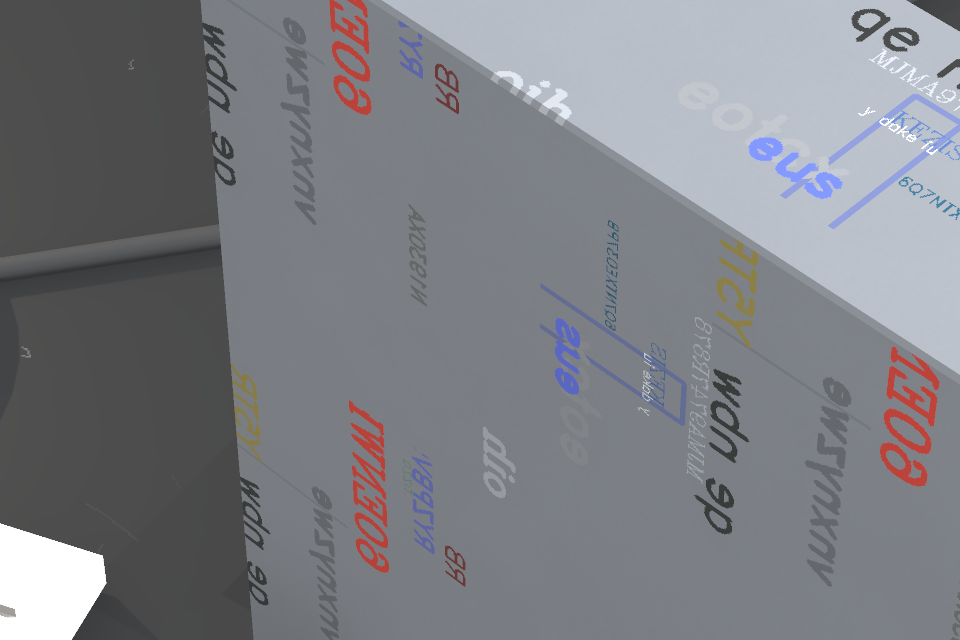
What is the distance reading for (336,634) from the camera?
669 millimetres

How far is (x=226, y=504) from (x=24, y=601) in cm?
6.3

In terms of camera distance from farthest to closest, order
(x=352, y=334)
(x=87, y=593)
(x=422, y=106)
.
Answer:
1. (x=87, y=593)
2. (x=352, y=334)
3. (x=422, y=106)

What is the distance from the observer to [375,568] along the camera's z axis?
642 mm

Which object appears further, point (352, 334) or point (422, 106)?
point (352, 334)

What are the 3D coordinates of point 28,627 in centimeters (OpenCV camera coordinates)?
(-10.4, 7.1, 81.1)

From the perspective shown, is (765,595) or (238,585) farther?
(238,585)

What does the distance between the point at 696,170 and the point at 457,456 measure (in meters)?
0.10

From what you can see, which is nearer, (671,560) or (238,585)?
(671,560)

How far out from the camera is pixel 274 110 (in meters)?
0.58

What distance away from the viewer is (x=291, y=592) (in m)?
0.67

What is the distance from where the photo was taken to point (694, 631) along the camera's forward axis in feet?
1.88

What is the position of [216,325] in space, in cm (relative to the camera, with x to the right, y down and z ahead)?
(-6.7, 0.1, 89.7)

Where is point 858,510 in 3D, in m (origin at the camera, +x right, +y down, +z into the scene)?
(0.056, 0.028, 0.518)

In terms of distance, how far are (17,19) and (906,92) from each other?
0.50 m

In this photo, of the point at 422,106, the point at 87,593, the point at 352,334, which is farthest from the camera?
the point at 87,593

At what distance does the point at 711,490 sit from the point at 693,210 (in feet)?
0.18

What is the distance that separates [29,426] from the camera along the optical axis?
87.3cm

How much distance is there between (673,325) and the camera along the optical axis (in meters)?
0.53

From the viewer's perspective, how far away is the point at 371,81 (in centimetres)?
55.3

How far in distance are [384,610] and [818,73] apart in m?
0.17

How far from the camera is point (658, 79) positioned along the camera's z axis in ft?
1.73

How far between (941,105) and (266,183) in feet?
0.42
